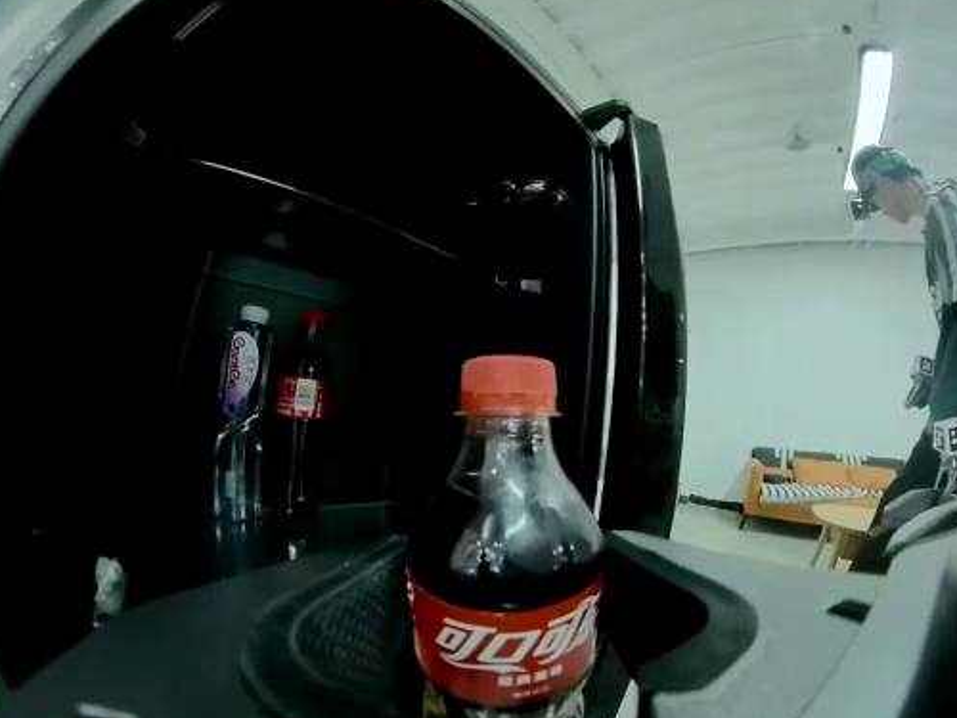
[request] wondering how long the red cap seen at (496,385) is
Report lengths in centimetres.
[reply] 2.7
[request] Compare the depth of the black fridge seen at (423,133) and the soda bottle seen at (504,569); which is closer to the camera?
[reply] soda bottle
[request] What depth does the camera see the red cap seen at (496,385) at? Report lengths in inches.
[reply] 3.0
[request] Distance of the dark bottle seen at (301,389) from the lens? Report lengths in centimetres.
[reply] 28.3
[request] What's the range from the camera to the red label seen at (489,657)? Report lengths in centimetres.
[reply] 5.9
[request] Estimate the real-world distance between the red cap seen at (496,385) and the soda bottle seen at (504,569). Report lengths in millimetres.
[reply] 46
